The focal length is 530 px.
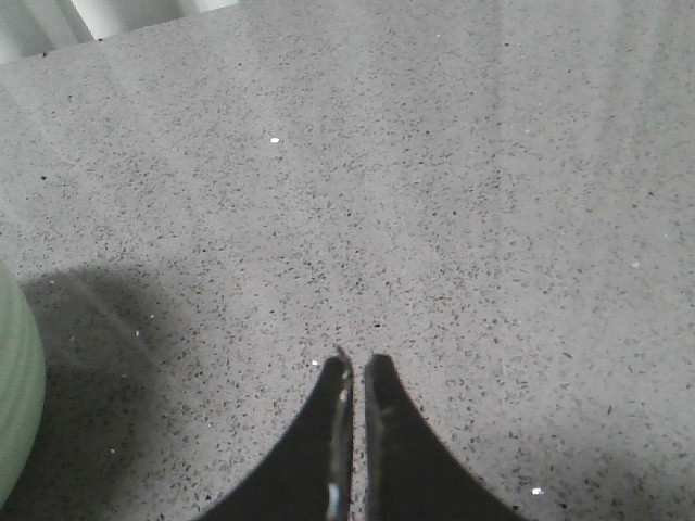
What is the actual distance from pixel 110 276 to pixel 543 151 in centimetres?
27.8

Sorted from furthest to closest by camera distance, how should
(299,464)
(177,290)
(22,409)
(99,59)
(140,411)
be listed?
(99,59) → (177,290) → (140,411) → (22,409) → (299,464)

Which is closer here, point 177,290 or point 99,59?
point 177,290

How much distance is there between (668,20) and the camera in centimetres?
38.7

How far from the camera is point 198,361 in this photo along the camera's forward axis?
277 mm

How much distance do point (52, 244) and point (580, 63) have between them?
385 millimetres

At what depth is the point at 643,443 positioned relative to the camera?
0.209 m

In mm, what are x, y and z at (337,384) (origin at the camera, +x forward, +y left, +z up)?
(98, 3, -25)

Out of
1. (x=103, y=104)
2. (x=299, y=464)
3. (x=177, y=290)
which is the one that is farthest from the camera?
(x=103, y=104)

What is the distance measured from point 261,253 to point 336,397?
0.234 metres

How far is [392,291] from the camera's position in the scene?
281mm

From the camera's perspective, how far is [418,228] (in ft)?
1.005

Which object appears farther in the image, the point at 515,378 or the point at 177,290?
the point at 177,290

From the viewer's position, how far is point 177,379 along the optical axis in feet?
0.895

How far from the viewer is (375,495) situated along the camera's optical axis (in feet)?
0.221

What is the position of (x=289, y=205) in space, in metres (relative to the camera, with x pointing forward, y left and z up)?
(0.342, 0.040, 0.028)

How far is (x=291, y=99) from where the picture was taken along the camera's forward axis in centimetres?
42.2

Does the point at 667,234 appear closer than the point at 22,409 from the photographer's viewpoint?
No

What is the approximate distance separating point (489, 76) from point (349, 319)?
0.727 ft

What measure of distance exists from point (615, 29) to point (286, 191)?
26.9 centimetres

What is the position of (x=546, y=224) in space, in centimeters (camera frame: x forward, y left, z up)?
(29.0, -10.6, 1.4)

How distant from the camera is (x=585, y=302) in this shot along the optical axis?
254 millimetres
